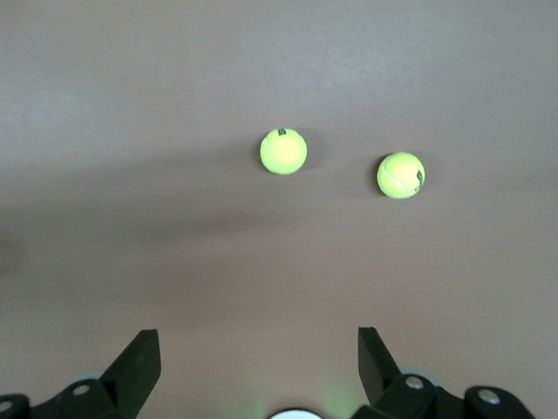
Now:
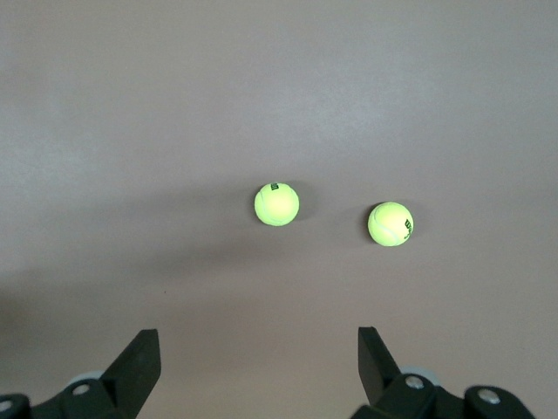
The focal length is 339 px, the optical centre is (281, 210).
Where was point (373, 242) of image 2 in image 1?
[382, 194]
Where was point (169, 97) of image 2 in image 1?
[170, 31]
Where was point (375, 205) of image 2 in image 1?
[385, 155]
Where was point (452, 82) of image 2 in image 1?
[478, 22]
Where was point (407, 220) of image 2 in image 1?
[419, 171]
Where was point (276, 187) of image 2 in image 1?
[284, 132]
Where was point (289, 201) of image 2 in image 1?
[297, 148]
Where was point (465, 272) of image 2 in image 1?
[472, 228]
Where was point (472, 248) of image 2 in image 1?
[482, 203]
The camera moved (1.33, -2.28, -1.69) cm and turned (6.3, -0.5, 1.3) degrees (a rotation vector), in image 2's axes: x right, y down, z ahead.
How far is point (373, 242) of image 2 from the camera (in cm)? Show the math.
In image 1: (382, 194)
Lens distortion: small
With the camera's turn undone = (382, 194) rotated by (-6.3, 0.5, -1.3) degrees = (385, 229)
Parallax in y = 229 - 242 = -13 px
Pixels from centre = 229 - 210 = 19 px
Depth = (focal length × move down - pixels from centre × move ahead) / parallax = (339 × (-2.28) - 19 × (-1.69)) / (-13) = (-772.92 - (-32.11)) / (-13) = -740.81 / (-13) = 57.0 cm
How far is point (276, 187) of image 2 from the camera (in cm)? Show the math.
In image 1: (284, 132)
Lens distortion: small
With the camera's turn undone = (284, 132) rotated by (-6.3, 0.5, -1.3) degrees = (286, 170)
Parallax in y = 170 - 187 = -17 px
Pixels from centre = 170 - 210 = -40 px
Depth = (focal length × move down - pixels from centre × move ahead) / parallax = (339 × (-2.28) - (-40) × (-1.69)) / (-17) = (-772.92 - 67.6) / (-17) = -840.52 / (-17) = 49.4 cm
